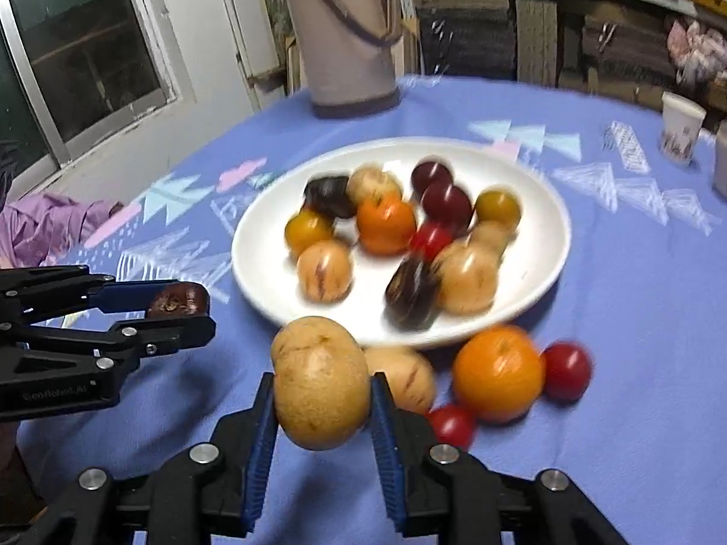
Input: If you walked around to the far side and faced the camera, would the dark purple fruit @ <326, 194> be on your right or left relative to the red tomato @ <567, 359>?
Output: right
Input: If the red tomato @ <567, 359> gets picked up only if it is not closer to the camera than the dark purple fruit @ <326, 194>, does the red tomato @ <567, 359> get picked up?
Output: no
Input: In a mirrored, selfie-style preview of this shot, which way from the red tomato @ <567, 359> is the dark purple fruit @ <326, 194>: left or right?
Output: right
